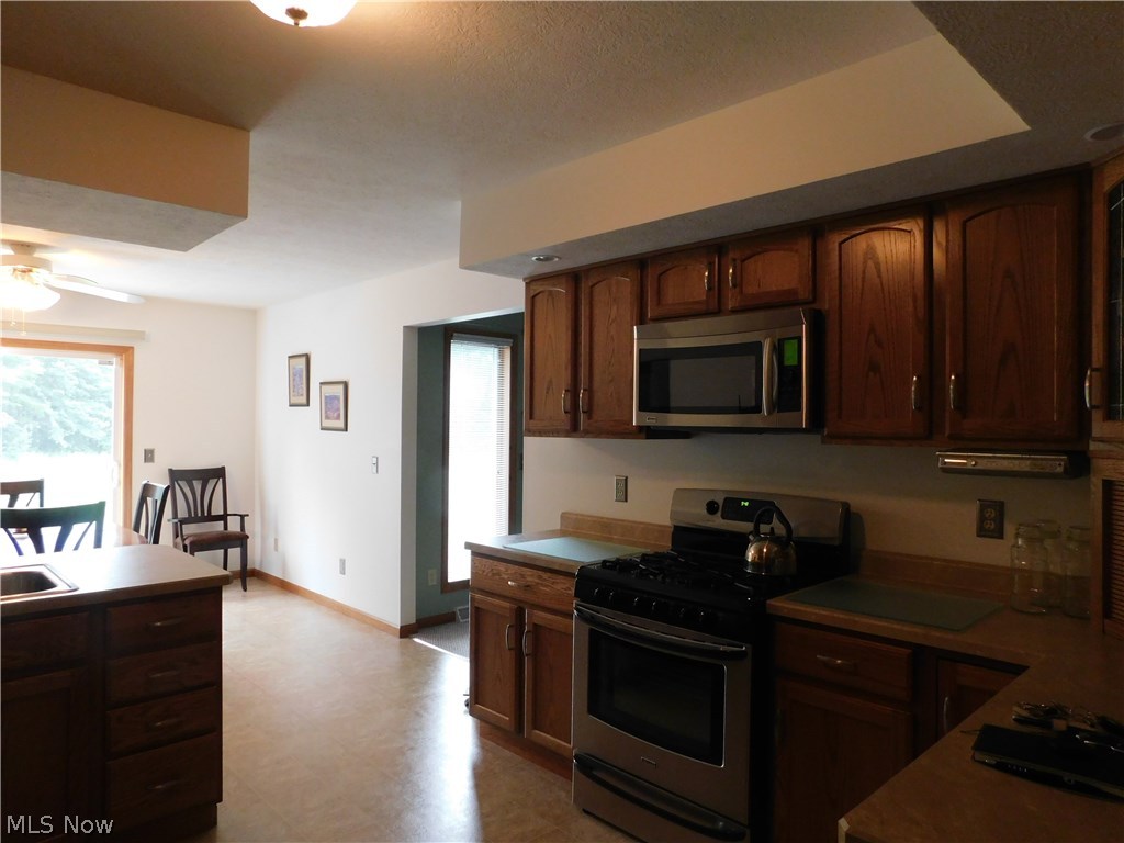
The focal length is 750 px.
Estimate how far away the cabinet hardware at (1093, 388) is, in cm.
191.0
